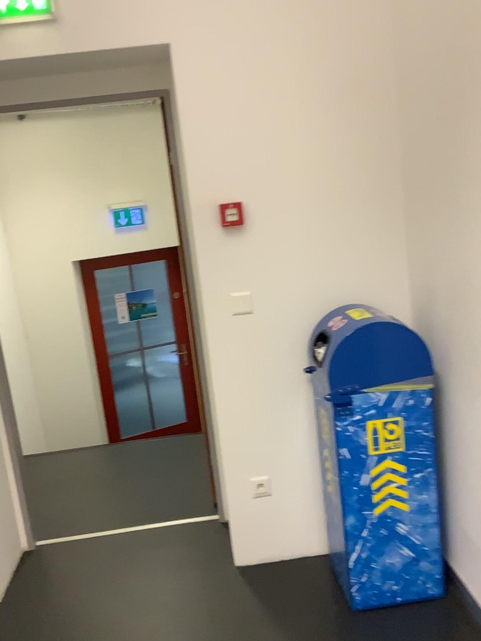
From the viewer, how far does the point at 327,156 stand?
2.75 metres

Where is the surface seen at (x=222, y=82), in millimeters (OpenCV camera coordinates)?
(-65, -880, 2669)

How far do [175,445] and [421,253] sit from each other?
2448 mm

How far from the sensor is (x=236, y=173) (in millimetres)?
2733

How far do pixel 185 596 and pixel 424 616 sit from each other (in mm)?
930

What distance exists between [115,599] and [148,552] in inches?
14.6

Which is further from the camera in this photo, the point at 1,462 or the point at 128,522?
the point at 128,522

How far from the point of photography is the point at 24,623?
9.04ft

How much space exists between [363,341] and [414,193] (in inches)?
26.0

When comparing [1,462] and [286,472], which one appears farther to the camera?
[1,462]

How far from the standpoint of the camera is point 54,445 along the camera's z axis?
190 inches

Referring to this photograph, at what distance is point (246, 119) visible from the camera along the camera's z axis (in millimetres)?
2702

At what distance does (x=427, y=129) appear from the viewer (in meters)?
2.51

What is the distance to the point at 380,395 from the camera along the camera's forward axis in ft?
8.07

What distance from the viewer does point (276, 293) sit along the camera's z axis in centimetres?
283

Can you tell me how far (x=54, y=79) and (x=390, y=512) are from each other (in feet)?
7.01

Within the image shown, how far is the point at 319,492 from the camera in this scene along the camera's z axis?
3.01 m

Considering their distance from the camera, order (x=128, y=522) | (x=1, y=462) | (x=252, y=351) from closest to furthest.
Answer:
(x=252, y=351)
(x=1, y=462)
(x=128, y=522)

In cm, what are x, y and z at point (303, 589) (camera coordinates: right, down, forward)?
(25, 107, 280)

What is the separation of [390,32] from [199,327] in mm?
1318

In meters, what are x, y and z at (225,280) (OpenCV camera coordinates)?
(-0.06, -0.16, 2.81)

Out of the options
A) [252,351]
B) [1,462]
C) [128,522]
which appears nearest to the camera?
[252,351]
